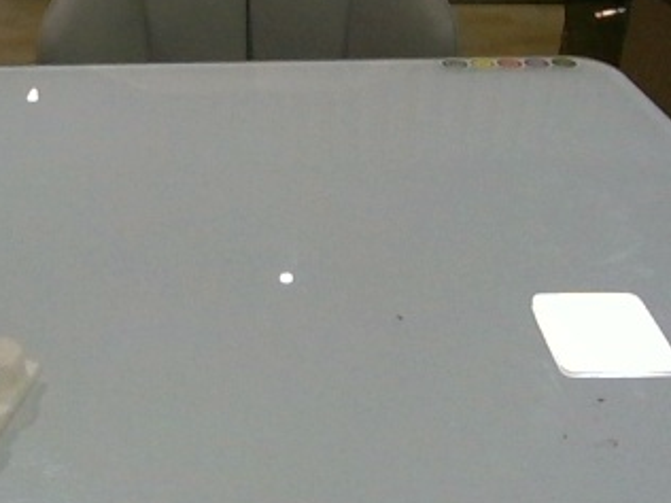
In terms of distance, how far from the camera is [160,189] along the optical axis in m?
0.66

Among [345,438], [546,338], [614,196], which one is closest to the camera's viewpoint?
[345,438]

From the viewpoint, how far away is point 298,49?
1021mm

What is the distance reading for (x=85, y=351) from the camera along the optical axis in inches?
19.30

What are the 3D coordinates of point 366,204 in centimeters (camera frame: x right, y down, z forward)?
(2.2, -3.6, 65.2)

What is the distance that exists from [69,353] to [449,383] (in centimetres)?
21.9

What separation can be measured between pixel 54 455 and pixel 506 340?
0.27 metres

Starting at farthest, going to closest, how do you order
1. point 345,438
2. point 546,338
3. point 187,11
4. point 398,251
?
1. point 187,11
2. point 398,251
3. point 546,338
4. point 345,438

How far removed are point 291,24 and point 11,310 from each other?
0.60 meters

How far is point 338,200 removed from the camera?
2.153 ft

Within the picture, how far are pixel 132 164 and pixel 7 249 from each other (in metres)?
0.15

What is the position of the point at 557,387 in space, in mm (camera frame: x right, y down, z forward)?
(122, 75, 495)

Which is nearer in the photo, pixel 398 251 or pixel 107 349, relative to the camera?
pixel 107 349

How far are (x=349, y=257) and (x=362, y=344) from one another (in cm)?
9.3

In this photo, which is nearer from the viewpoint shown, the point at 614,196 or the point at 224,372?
the point at 224,372

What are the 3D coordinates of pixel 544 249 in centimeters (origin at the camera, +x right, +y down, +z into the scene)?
(14.4, -0.3, 61.4)

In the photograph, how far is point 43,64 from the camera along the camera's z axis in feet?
2.81

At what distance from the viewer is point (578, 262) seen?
60.4cm

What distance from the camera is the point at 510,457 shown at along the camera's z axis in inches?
17.73

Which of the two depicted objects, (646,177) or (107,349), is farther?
(646,177)

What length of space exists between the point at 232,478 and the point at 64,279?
20.3cm

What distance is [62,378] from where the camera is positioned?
0.47 m

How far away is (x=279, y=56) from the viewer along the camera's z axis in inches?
40.31
